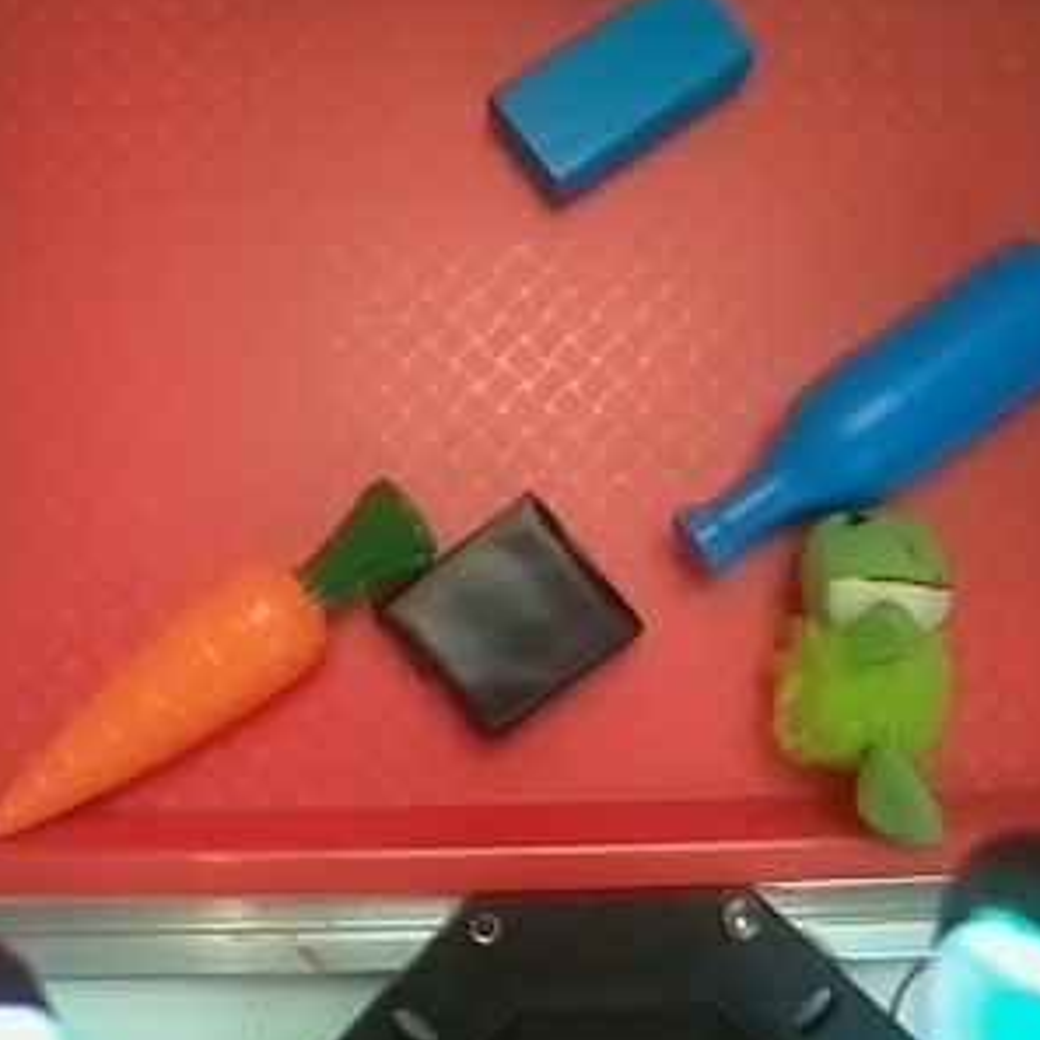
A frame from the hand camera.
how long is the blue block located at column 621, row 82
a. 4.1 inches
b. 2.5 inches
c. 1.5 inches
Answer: b
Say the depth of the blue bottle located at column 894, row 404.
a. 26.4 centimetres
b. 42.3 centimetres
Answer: a
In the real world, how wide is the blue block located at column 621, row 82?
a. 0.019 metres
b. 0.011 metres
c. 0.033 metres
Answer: c
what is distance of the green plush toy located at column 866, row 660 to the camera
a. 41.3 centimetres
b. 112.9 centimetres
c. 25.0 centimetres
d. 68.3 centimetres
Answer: c
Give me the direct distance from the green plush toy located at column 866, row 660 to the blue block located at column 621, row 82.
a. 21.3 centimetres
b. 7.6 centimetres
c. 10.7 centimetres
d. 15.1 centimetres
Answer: d
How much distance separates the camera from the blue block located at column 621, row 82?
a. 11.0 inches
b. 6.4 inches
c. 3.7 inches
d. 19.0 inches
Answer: a
